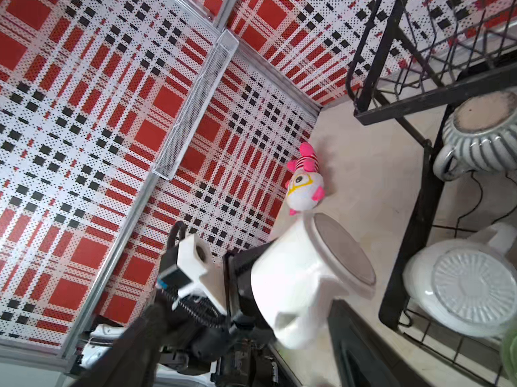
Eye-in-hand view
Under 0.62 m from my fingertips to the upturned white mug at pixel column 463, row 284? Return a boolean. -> True
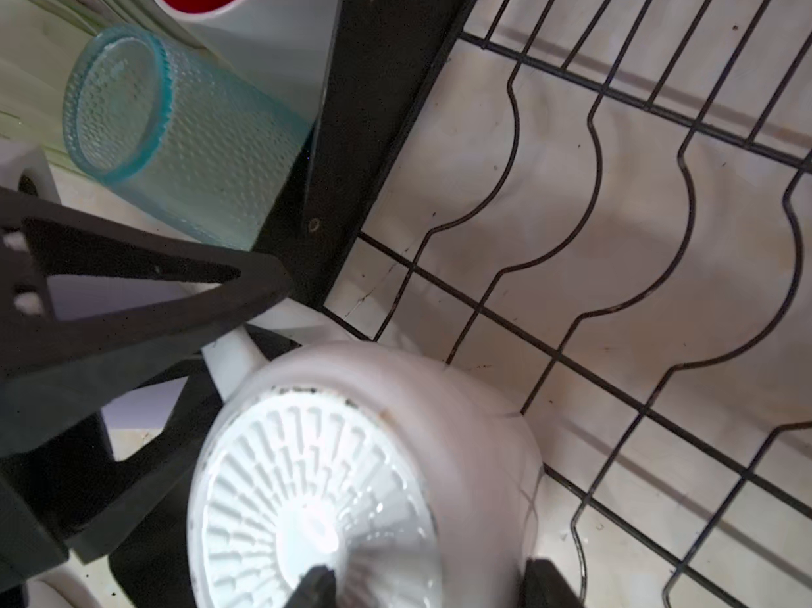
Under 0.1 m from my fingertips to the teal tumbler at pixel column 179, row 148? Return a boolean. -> False
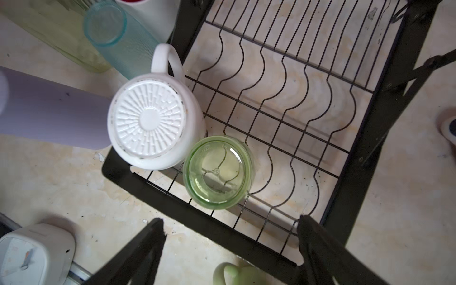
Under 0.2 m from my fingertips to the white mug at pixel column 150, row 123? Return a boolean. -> True
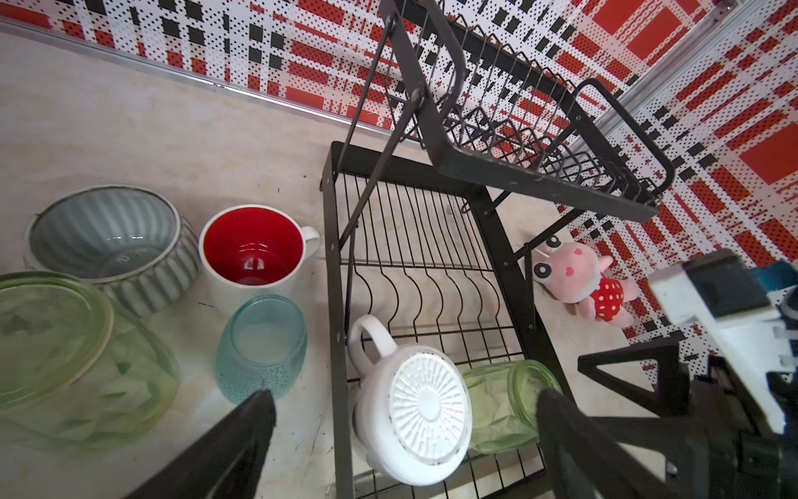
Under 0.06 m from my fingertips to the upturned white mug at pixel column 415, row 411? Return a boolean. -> False
